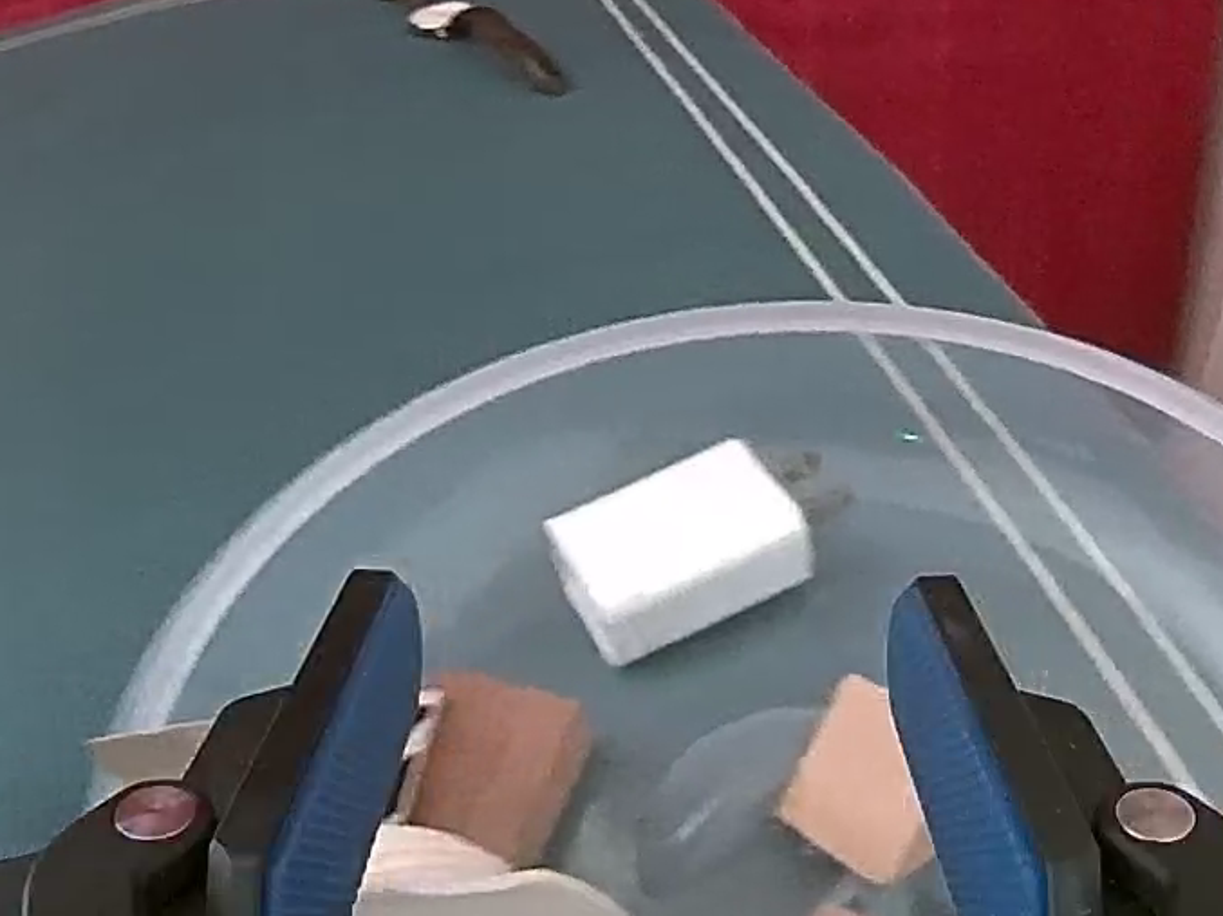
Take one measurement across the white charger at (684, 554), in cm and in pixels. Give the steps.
True size ≈ 3.2 cm
Edges: (649, 473), (716, 625)
Apparent size = √((716 - 649)² + (625 - 473)²) = 166 px
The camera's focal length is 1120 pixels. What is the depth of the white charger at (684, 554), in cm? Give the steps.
Distance = focal length × true size / apparent size = 1120 × 3.2 / 166 = 21.6 cm
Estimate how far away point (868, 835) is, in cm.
16.3
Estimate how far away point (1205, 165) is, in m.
0.904
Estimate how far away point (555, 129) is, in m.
0.412
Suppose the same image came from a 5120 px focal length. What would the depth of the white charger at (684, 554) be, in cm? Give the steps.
Distance = focal length × true size / apparent size = 5120 × 3.2 / 166 = 98.7 cm
